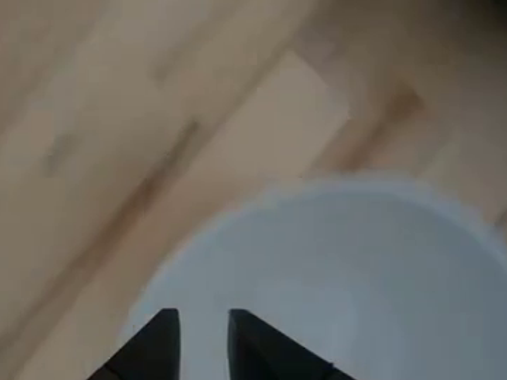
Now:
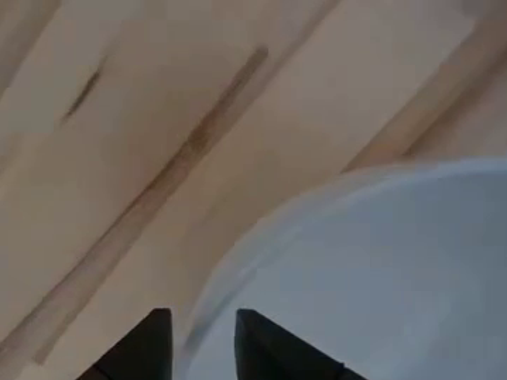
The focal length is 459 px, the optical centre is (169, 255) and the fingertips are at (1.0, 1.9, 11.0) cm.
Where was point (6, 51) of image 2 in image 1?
out of view
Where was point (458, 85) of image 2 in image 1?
[346, 151]
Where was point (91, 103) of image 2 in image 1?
[61, 163]
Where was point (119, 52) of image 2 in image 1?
[84, 125]
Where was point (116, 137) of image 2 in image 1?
[80, 187]
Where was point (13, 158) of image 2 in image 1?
out of view
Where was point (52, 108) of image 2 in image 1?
[30, 163]
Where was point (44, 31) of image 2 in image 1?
[26, 109]
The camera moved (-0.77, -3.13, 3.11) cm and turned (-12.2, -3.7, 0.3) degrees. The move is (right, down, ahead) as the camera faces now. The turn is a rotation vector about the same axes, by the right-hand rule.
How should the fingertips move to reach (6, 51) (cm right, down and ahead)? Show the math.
Match in image 1: out of view, so can't triangulate
Estimated depth ≈ 15.3 cm
Right of the camera = (x − centre x) × depth / focal length = (6 − 169) × 15.3 / 459 = -5.4 cm
Down from the camera = (y − centre y) × depth / focal length = (51 − 255) × 15.3 / 459 = -6.8 cm
From the fingertips = (right, down, depth) − fingertips = (-5.4, -6.8, 15.3) − (1.0, 1.9, 11.0) = (-6.4, -8.7, 4.3) cm
If I closed now, would that point be between the fingertips? no
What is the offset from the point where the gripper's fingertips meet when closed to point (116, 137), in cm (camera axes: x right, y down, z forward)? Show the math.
Match in image 1: (80, 187)
Lens distortion: small
Corrected for the turn = (80, 187) rotated by (12.2, 3.7, -0.3) degrees = (106, 84)
Shift in y = 84 − 137 = -53 px
Pixels from centre = 84 − 255 = -171 px
Depth = (focal length × move down − pixels from centre × move ahead) / shift = (459 × (-3.13) − (-171) × 3.11) / (-53) = (-1436.67 − (-531.81)) / (-53) = -904.86 / (-53) = 17.1 cm
Right of the camera = (x − centre x) × depth / focal length = (116 − 169) × 17.1 / 459 = -2.0 cm
Down from the camera = (y − centre y) × depth / focal length = (137 − 255) × 17.1 / 459 = -4.4 cm
From the fingertips = (right, down, depth) − fingertips = (-2.0, -4.4, 17.1) − (1.0, 1.9, 11.0) = (-3.0, -6.3, 6.1) cm
If I closed now, would that point be between the fingertips? no
